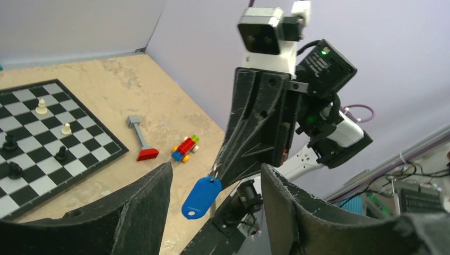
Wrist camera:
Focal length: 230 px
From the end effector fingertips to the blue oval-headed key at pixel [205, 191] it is 53 mm.
